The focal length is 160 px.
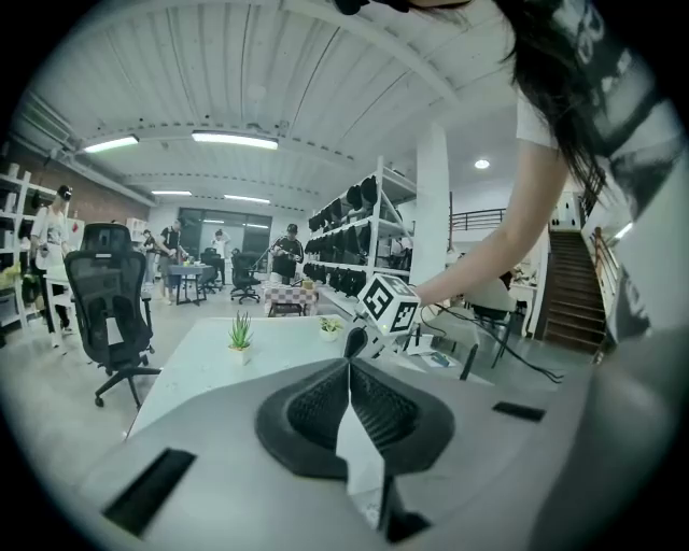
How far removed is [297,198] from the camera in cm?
470.6

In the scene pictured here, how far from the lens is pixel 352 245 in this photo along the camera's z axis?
5.113 ft

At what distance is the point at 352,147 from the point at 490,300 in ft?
9.482

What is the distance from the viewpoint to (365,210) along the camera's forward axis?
1.632 meters

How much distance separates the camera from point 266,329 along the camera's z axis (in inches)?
22.13

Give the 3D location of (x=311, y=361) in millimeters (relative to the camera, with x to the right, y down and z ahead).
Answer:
(-94, 234, 421)

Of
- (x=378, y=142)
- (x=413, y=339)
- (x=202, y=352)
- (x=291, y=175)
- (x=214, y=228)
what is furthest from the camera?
(x=214, y=228)

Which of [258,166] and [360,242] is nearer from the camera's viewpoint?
[360,242]

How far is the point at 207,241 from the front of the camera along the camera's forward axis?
14.702 feet

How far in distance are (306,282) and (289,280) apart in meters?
0.364

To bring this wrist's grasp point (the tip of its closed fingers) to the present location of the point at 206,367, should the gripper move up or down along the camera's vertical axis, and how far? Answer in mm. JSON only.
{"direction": "down", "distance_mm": 164}

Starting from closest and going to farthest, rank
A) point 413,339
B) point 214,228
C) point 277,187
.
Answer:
point 413,339 < point 277,187 < point 214,228

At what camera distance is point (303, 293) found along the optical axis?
2.109 meters

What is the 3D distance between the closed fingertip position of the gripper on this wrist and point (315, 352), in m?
0.411

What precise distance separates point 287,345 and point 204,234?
629.7 centimetres

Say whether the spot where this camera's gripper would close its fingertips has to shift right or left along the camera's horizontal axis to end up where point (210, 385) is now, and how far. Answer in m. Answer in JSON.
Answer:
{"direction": "left", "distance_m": 0.290}

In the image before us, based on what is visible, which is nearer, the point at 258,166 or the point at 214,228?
the point at 258,166

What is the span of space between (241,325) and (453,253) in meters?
1.905

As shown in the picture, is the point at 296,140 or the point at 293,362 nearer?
the point at 293,362

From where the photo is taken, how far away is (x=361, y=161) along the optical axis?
2683 millimetres

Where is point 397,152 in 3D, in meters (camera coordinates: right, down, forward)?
(0.880, -2.113, 2.258)

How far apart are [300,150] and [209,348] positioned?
2895mm

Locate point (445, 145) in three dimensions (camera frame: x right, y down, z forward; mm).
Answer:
(1086, -1441, 1310)

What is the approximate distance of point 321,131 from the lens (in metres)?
1.944

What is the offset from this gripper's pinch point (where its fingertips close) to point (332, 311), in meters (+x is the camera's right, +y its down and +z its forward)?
(-0.254, 0.579, 2.866)

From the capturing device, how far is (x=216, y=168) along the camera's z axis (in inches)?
108.61

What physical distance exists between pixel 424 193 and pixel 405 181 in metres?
0.227
